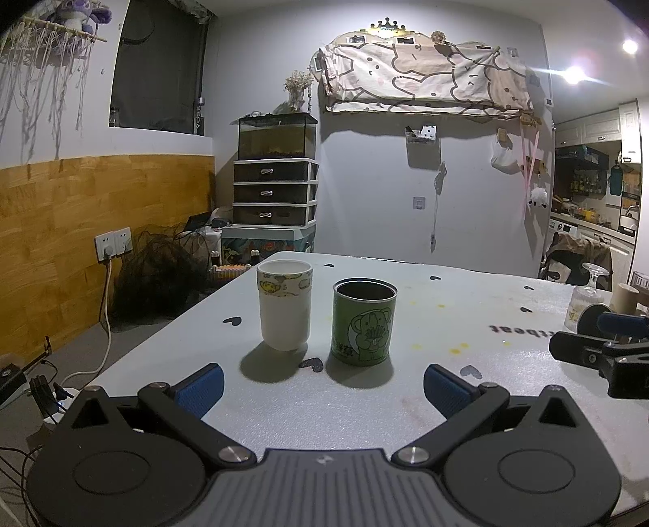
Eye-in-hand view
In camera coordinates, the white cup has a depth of 320 mm.
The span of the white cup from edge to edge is 57 mm.
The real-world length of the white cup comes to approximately 109 mm.
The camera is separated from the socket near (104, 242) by 803 mm.
